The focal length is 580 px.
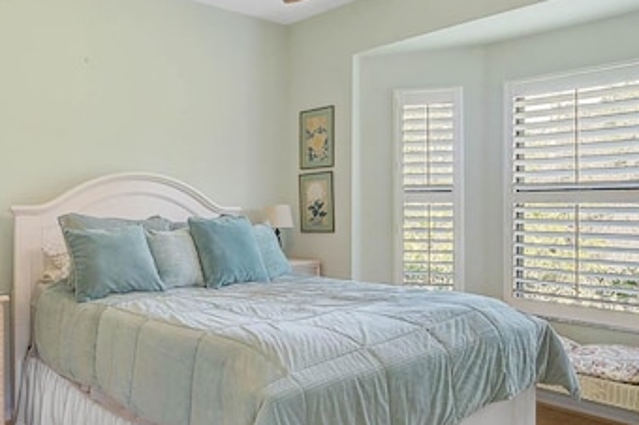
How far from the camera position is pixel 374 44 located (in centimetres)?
428

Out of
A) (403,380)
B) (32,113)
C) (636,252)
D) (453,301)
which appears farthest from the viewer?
(636,252)

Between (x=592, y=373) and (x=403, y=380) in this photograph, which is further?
(x=592, y=373)

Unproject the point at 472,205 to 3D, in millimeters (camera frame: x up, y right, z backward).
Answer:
(47, 1075, -4530)

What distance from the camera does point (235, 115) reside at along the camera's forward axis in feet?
14.8

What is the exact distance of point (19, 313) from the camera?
303cm

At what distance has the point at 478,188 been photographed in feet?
14.8

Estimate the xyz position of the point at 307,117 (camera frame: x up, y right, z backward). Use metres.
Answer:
(0.77, -0.13, -4.75)

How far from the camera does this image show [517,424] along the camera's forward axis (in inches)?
108

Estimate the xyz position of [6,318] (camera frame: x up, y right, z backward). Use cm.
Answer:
(-62, -181, -306)

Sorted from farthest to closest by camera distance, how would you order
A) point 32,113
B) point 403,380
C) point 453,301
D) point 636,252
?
1. point 636,252
2. point 32,113
3. point 453,301
4. point 403,380

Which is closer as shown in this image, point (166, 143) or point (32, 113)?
point (32, 113)

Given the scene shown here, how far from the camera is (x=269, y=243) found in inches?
144

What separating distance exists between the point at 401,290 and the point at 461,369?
75 centimetres

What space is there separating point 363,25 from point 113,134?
1988 millimetres

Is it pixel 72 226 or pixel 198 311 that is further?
pixel 72 226

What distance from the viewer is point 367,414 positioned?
6.15ft

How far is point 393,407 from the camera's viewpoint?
1984mm

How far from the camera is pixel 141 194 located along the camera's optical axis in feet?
12.1

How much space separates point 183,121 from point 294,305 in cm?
210

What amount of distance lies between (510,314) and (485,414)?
0.44m

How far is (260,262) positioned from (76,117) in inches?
58.9

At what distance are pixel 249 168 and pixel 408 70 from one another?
1411mm
